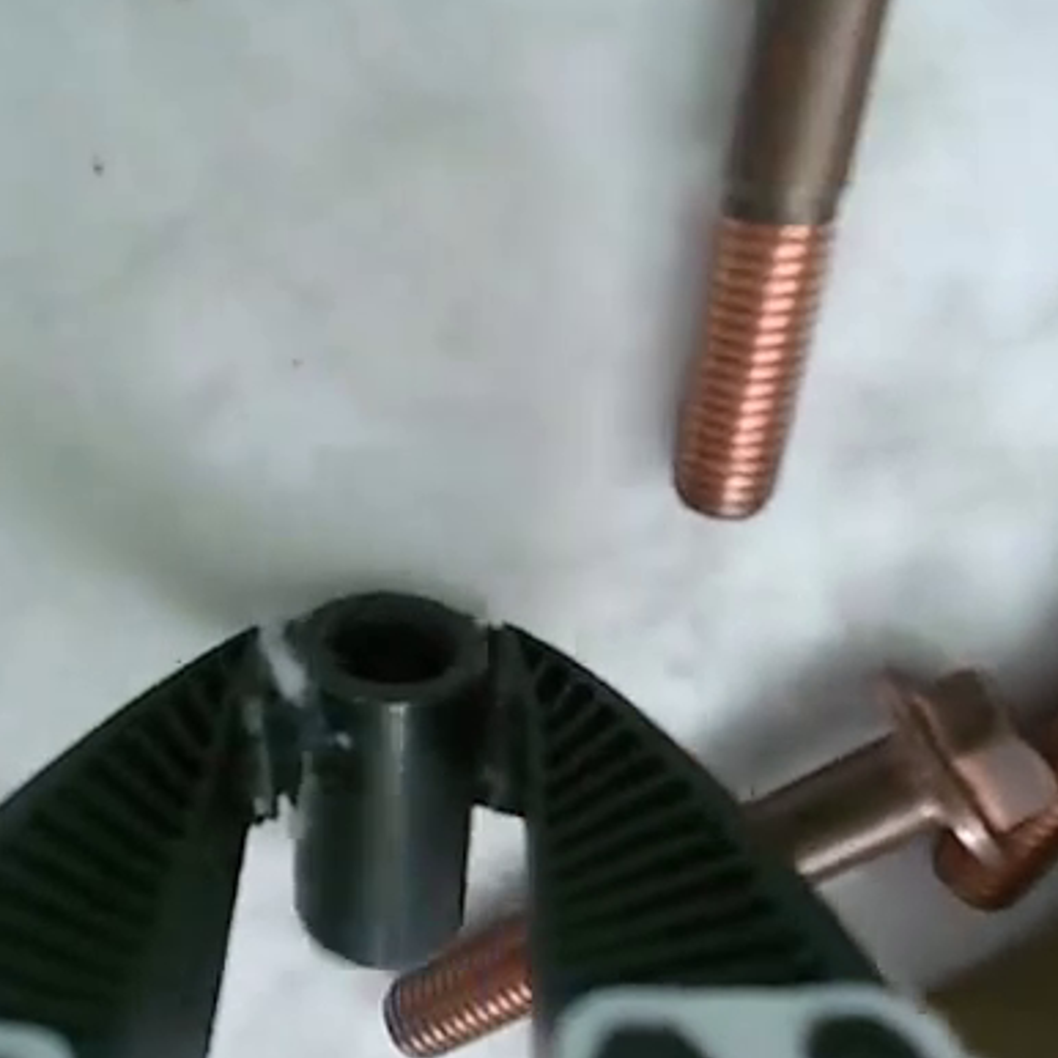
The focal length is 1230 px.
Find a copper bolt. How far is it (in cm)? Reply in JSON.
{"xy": [793, 190], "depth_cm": 10.8}
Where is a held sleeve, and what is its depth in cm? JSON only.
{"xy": [385, 831], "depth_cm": 12.3}
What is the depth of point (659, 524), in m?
0.133
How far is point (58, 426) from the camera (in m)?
0.126
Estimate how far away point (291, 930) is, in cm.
15.8
